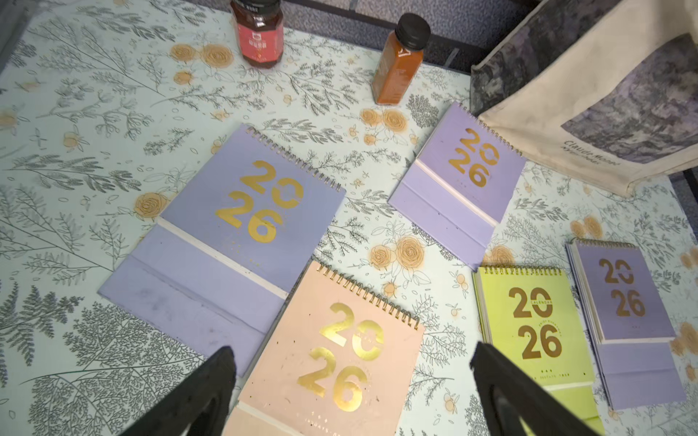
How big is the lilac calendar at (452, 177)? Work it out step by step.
Physical size ≈ 15.3 cm
Opposite edges: (418, 155), (504, 211)
Size in pixels = √((504 − 418)² + (211 − 155)²) = 103 px
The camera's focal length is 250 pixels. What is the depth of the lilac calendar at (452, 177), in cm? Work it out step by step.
Depth = focal length × physical size ÷ size in pixels = 250 × 15.3 ÷ 103 = 37.1 cm
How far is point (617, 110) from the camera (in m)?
0.33
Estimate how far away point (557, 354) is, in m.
0.32
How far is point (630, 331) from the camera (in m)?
0.36
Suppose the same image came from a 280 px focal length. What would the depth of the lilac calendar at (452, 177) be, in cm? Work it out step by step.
Depth = focal length × physical size ÷ size in pixels = 280 × 15.3 ÷ 103 = 41.6 cm
